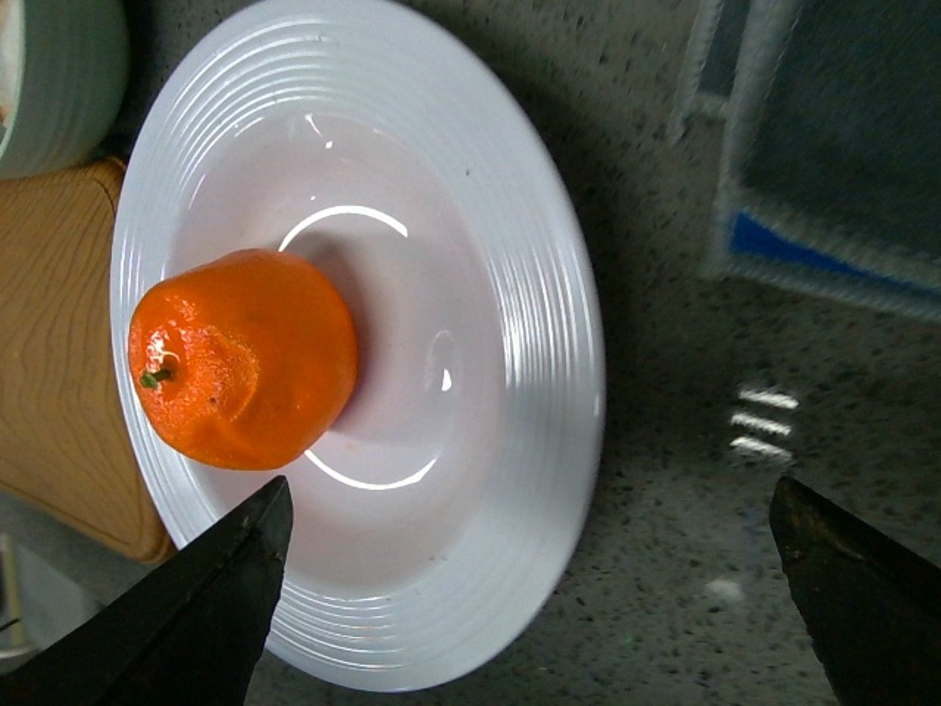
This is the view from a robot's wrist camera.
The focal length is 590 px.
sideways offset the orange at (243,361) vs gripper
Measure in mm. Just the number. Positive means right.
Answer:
-74
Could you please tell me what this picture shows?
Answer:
It shows an orange citrus fruit on a white plate, on a speckled grey surface with a few other items around it.
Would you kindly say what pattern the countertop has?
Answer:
Dark and light speckles
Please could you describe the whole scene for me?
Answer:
A white plate with a ridged rim sits on a speckled grey surface, holding an orange fruit with a small green stem. To the left are a brown wood-grained item and part of a pale green container, and at the upper right is a dark grey cloth-like item with lighter edges and a bit of blue. Two dark gripper fingers reach in from the bottom of the view.
